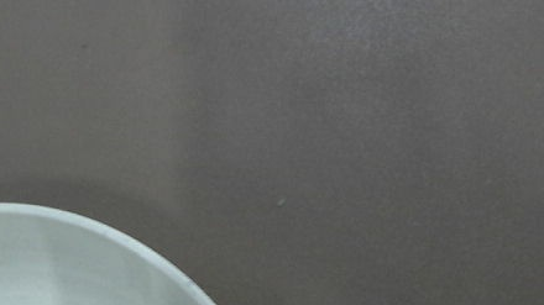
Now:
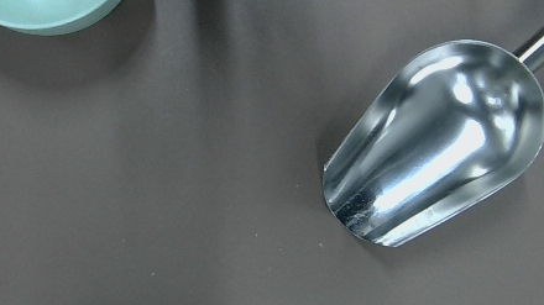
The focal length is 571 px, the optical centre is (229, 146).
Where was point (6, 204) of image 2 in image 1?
[427, 116]
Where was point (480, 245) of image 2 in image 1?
out of view
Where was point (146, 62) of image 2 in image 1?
out of view
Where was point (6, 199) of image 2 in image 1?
[426, 106]
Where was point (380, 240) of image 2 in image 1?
out of view
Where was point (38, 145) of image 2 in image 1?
out of view
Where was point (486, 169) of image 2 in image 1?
out of view
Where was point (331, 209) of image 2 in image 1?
out of view
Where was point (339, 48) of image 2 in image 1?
out of view
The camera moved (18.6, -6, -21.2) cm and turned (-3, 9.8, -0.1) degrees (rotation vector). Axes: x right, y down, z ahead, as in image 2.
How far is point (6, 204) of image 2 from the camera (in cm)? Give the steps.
Same point in image 1: (427, 116)
Lens distortion: small
Corrected for the turn = (427, 116) rotated by (3, -9.8, 0.1) degrees = (323, 88)
Disparity in x = 323 - 6 = 317 px
Pixels from centre = 323 - 229 = 94 px
Depth = (focal length * move right - pixels from centre * move ahead) / disparity = (571 * 18.6 - 94 * (-21.2)) / 317 = (10620.6 - (-1992.8)) / 317 = 12613.4 / 317 = 39.8 cm
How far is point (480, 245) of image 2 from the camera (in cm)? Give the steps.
Same point in image 1: out of view, so can't triangulate
Depth: about 38.1 cm
